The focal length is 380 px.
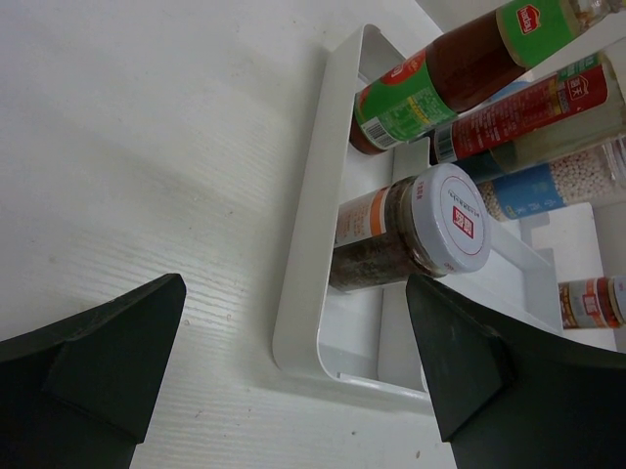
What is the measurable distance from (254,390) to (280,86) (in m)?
0.208

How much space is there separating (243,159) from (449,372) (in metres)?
0.181

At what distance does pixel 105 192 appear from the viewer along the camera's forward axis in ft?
0.609

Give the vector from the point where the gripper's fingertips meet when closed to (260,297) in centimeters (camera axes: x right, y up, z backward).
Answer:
(-2.2, -1.8, -7.8)

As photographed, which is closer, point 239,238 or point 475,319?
point 475,319

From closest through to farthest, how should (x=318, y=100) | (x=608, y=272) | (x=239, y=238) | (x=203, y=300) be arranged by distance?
1. (x=203, y=300)
2. (x=239, y=238)
3. (x=318, y=100)
4. (x=608, y=272)

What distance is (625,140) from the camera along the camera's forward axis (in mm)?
291

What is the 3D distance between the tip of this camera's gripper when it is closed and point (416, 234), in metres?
0.079

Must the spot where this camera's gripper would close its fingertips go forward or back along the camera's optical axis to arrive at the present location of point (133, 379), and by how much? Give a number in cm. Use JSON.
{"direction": "back", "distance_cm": 4.1}

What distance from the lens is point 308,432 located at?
228 millimetres

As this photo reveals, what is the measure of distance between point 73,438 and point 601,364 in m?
0.100

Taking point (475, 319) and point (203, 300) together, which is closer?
point (475, 319)

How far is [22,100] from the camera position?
0.172 meters

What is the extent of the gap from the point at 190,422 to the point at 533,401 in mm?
166

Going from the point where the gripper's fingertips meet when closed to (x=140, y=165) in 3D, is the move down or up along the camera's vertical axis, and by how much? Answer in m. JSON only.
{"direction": "up", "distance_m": 0.056}

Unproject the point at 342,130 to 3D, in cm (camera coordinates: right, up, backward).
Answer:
(2.4, 7.3, -25.2)

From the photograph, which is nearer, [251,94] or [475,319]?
[475,319]

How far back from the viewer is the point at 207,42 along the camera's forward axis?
246mm

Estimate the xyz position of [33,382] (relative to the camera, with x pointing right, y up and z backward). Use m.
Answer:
(-0.050, -0.026, -0.070)

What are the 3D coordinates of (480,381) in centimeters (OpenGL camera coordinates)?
(4.0, -3.3, -8.7)

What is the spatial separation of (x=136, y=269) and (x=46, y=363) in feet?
0.390

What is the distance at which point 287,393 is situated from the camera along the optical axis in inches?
8.83

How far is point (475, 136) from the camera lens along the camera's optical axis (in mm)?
309

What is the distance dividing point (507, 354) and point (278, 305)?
0.170 m

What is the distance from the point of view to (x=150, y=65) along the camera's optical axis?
0.709 feet

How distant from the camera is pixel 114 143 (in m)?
0.194

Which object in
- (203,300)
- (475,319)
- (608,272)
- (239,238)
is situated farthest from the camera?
(608,272)
